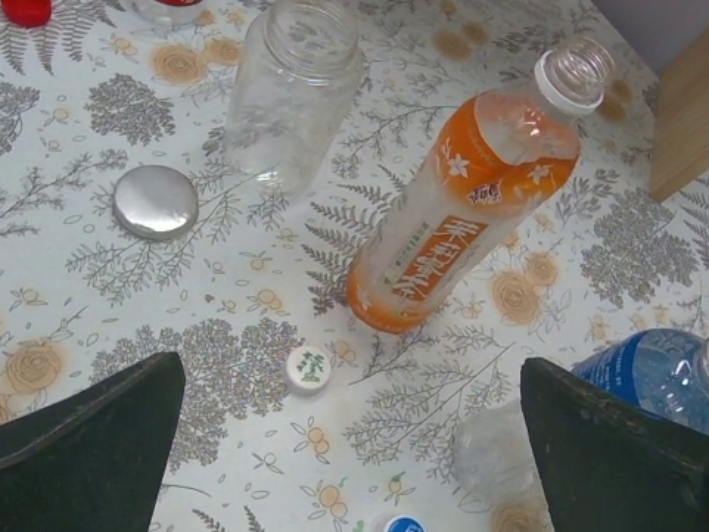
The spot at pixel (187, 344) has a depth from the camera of 35 centimetres.
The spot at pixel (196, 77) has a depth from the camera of 45 centimetres.
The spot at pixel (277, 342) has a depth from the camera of 37 centimetres.
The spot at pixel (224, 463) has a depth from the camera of 33 centimetres.
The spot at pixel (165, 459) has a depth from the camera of 14 centimetres.
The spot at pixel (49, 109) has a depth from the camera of 39 centimetres.
